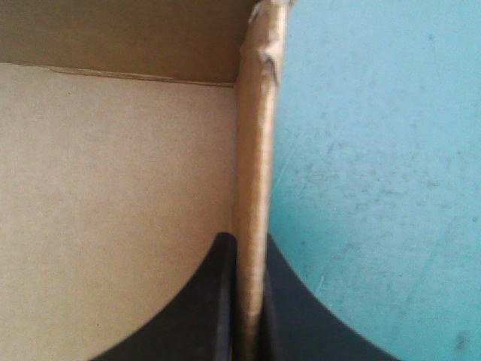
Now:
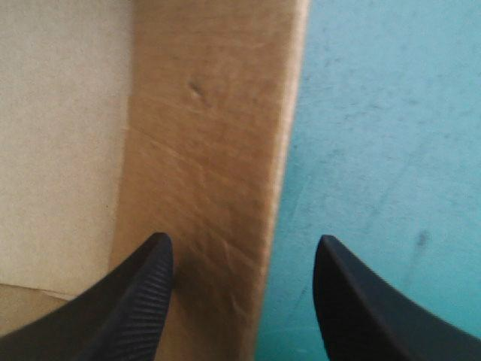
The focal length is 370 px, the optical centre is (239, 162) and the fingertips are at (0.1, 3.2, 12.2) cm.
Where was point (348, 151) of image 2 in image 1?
[364, 244]
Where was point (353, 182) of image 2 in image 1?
[373, 279]
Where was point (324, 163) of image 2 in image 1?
[337, 260]
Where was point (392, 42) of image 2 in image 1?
[400, 121]
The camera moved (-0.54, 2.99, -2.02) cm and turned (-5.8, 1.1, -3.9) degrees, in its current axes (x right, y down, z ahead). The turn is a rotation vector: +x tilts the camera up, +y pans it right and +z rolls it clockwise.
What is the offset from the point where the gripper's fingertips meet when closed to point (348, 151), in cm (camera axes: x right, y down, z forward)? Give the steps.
Same point in image 1: (364, 244)
Lens distortion: small
Without the rotation = (364, 244) rotated by (5.8, -1.1, 3.9) degrees = (350, 213)
Shift in y = 213 − 151 = 62 px
Pixels from centre = 213 − 162 = 51 px
Depth = (focal length × move down − pixels from centre × move ahead) / shift = (370 × 2.99 − 51 × (-2.02)) / 62 = (1106.3 − (-103.02)) / 62 = 1209.32 / 62 = 19.5 cm
Right of the camera = (x − centre x) × depth / focal length = (348 − 239) × 19.5 / 370 = 5.7 cm
Down from the camera = (y − centre y) × depth / focal length = (151 − 162) × 19.5 / 370 = -0.6 cm
Offset = (right, down, depth) − fingertips = (5.7, -0.6, 19.5) − (0.1, 3.2, 12.2) = (5.6, -3.8, 7.3) cm
Between the fingers? no
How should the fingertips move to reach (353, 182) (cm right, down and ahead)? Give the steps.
Same point in image 1: (373, 279)
Lens distortion: small
Without the rotation = (373, 279) rotated by (5.8, -1.1, 3.9) degrees = (355, 247)
Shift in y = 247 − 182 = 65 px
Pixels from centre = 247 − 162 = 85 px
Depth = (focal length × move down − pixels from centre × move ahead) / shift = (370 × 2.99 − 85 × (-2.02)) / 65 = (1106.3 − (-171.7)) / 65 = 1278 / 65 = 19.7 cm
Right of the camera = (x − centre x) × depth / focal length = (353 − 239) × 19.7 / 370 = 6.1 cm
Down from the camera = (y − centre y) × depth / focal length = (182 − 162) × 19.7 / 370 = 1.1 cm
Offset = (right, down, depth) − fingertips = (6.1, 1.1, 19.7) − (0.1, 3.2, 12.2) = (6.0, -2.1, 7.5) cm
Between the fingers? no
